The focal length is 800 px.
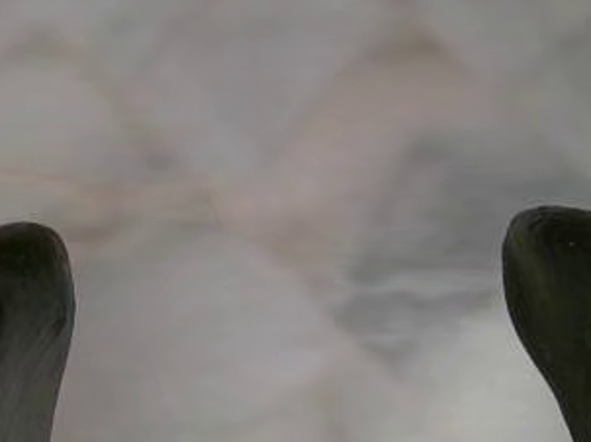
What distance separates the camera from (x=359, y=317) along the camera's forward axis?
0.668 m

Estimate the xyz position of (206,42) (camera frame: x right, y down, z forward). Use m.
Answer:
(-0.088, -0.176, 0.766)

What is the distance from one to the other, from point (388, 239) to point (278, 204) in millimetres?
100

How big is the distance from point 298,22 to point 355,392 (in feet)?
1.194

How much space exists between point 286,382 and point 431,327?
0.129m

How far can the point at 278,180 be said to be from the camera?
71.5 cm

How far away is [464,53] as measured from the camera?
0.800 meters

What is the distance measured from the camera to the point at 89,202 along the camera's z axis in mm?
691

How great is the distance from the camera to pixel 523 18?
815 millimetres

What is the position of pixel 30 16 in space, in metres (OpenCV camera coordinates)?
(-0.265, -0.204, 0.759)

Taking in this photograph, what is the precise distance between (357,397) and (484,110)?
317 millimetres

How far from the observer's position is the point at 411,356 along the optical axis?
661mm

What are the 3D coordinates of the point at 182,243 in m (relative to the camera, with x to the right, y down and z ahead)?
(-0.098, 0.020, 0.679)

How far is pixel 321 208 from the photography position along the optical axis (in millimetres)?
707

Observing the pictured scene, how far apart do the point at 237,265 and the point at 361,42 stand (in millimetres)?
268

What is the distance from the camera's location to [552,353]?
0.320 ft

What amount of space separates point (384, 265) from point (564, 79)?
28.9 cm

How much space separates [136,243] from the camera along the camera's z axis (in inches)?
26.63
